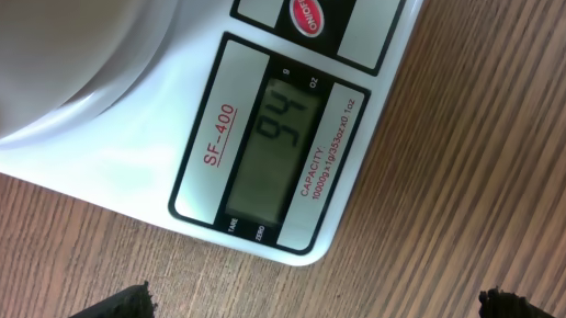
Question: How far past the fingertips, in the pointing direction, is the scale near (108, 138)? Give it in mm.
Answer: The scale near (108, 138) is 45 mm ahead.

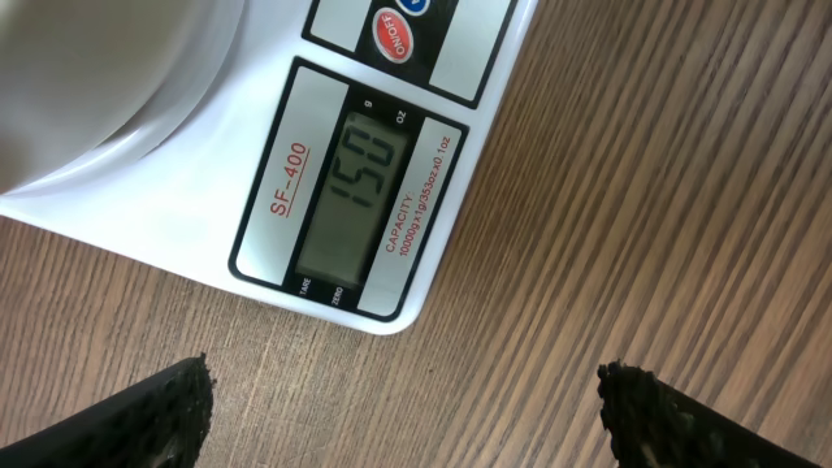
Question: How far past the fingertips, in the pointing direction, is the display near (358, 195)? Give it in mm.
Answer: The display near (358, 195) is 51 mm ahead.

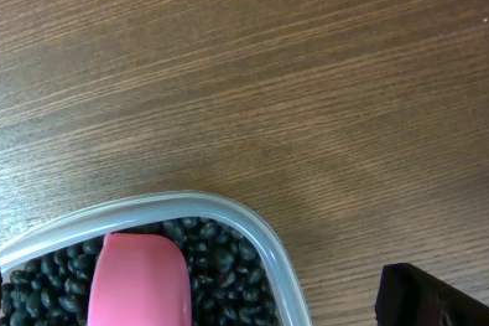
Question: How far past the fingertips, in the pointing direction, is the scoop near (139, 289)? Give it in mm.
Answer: The scoop near (139, 289) is 54 mm ahead.

